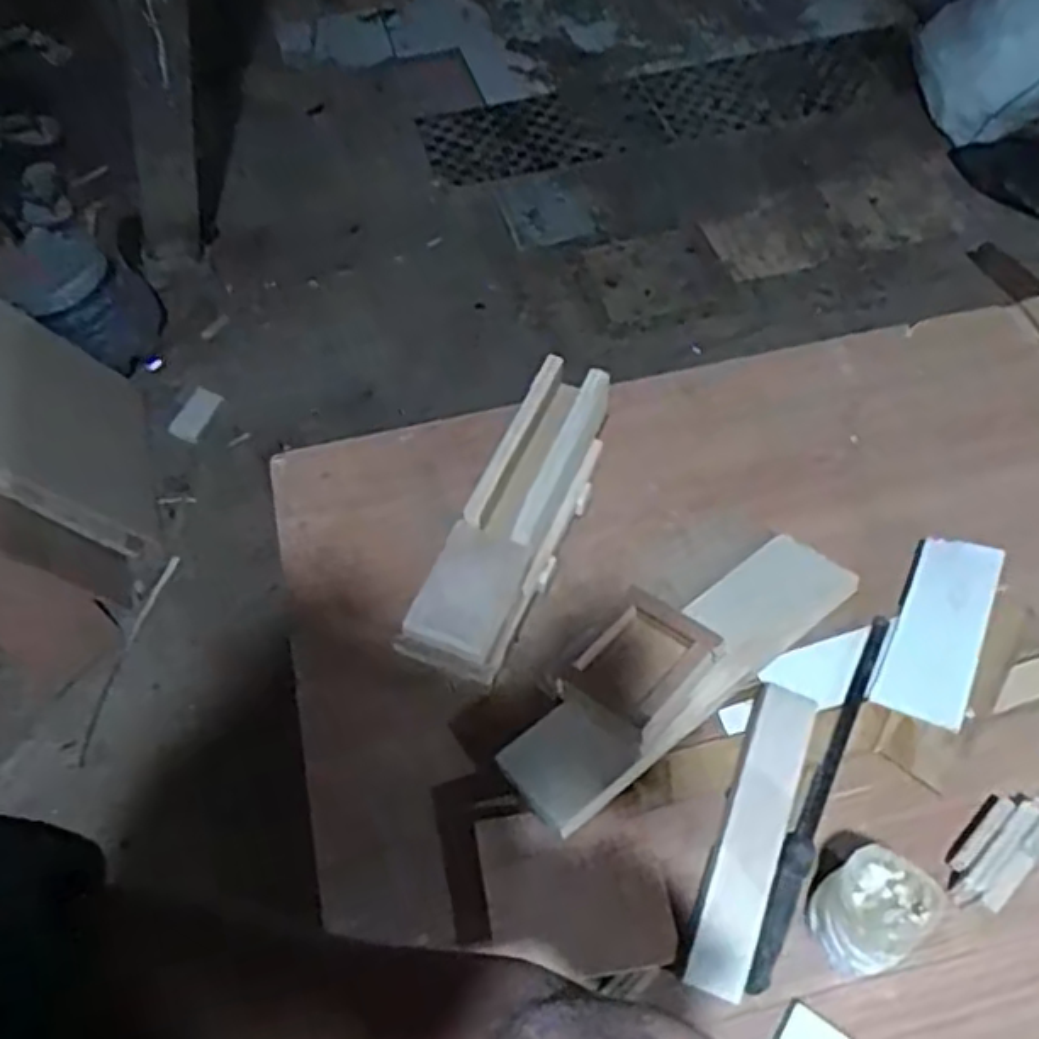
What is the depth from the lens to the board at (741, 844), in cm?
68.5
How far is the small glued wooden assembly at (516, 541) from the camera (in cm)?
81.1
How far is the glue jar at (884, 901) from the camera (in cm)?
62.2
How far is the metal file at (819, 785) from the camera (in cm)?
70.9
